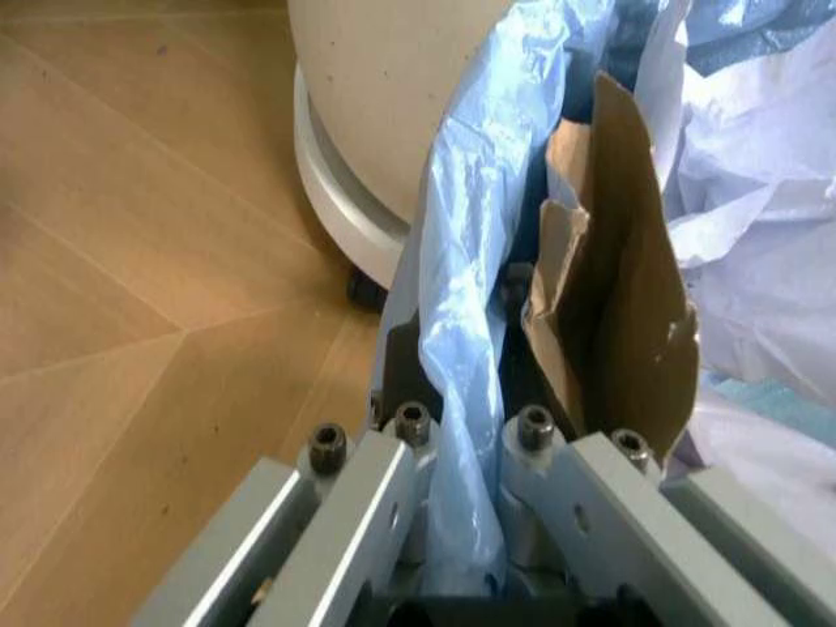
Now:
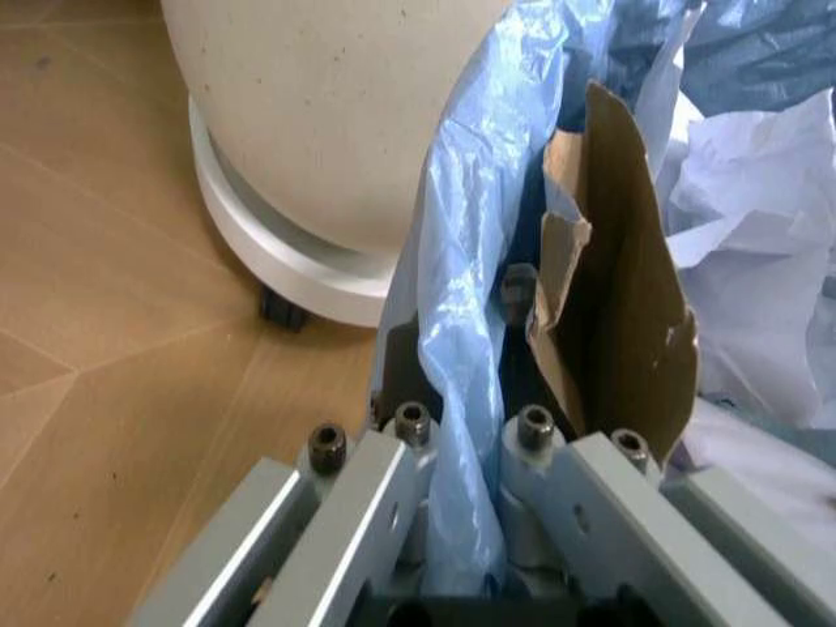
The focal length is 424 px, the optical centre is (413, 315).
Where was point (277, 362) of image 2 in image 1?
[361, 341]
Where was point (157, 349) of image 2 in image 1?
[254, 318]
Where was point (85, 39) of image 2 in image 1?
[196, 29]
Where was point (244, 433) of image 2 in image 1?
[330, 404]
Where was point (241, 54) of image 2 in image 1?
[370, 44]
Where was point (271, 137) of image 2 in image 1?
[386, 124]
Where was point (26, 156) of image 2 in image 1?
[147, 133]
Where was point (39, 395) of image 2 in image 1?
[155, 348]
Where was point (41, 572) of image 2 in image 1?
[156, 506]
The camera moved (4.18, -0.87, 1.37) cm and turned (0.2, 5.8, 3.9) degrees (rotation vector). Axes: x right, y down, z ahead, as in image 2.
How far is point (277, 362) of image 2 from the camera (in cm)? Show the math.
Match in image 1: (361, 341)
Lens distortion: small, but non-square pixels can throw off triangulation
Depth by eye ~ 46.4 cm
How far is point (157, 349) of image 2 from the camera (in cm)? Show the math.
Match in image 1: (254, 318)
Lens distortion: small
Without the rotation = (254, 318) rotated by (-0.2, -5.8, -3.9) degrees = (204, 332)
Shift in x = 204 - 157 = 47 px
Pixels from centre = 204 - 413 = -209 px
Depth = (focal length * move right - pixels from centre * move ahead) / shift = (424 * 4.18 - (-209) * 1.37) / 47 = (1772.32 - (-286.33)) / 47 = 2058.65 / 47 = 43.8 cm
